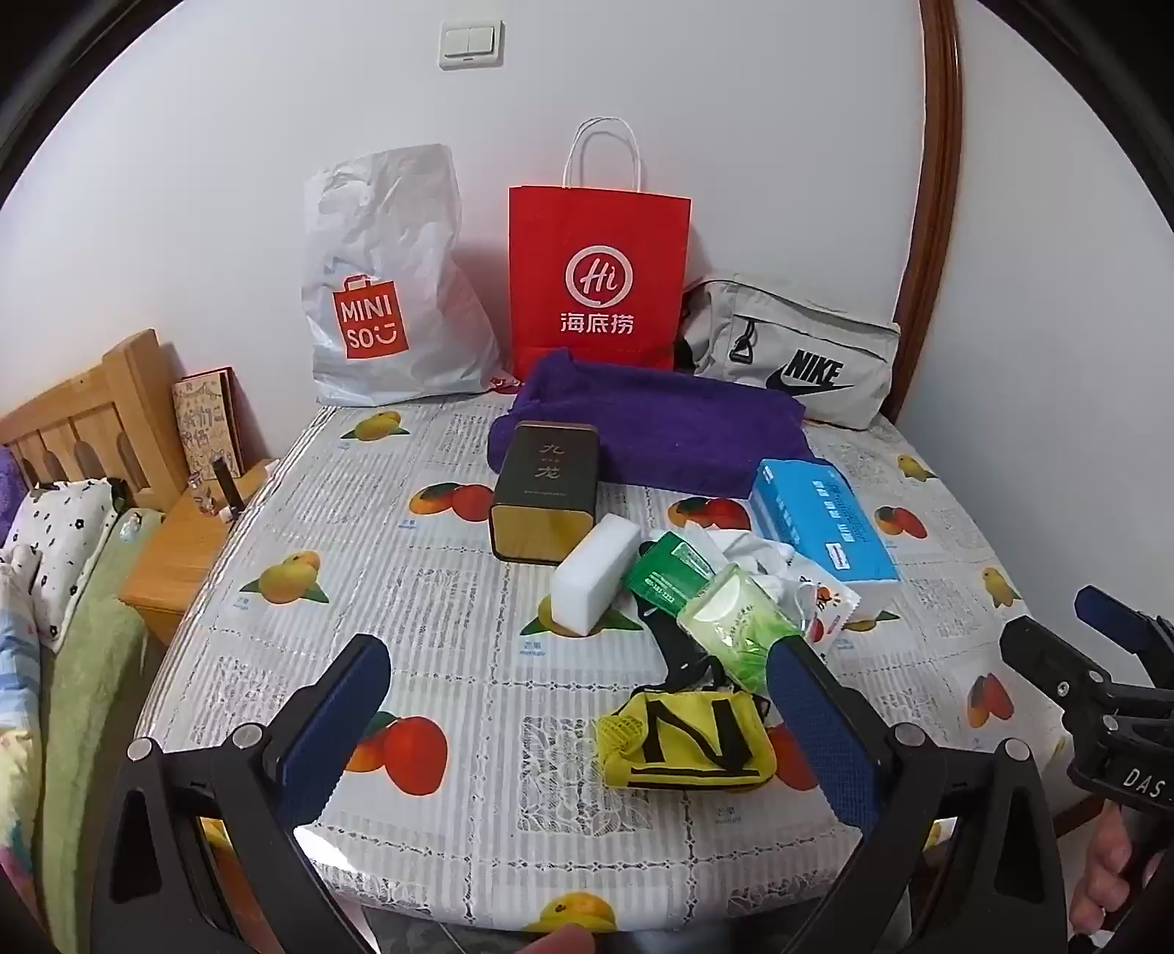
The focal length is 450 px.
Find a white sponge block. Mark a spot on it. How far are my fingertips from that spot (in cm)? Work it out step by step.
Where the fingertips would meet: pixel (578, 627), depth ≈ 13.1 cm
White sponge block: pixel (585, 584), depth ≈ 29.1 cm
Ahead = object depth - fingertip depth = 29.1 - 13.1 = 16.0 cm
Right of the fingertips ≈ 0.4 cm
Down from the fingertips ≈ 1.4 cm
Distance = √(ahead² + right² + down²) = √(16.0² + 0.4² + 1.4²) = 16.1 cm
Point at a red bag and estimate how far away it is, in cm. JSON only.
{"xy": [596, 260], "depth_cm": 50.5}
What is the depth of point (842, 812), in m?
0.061
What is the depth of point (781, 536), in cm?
36.2
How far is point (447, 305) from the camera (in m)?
0.466
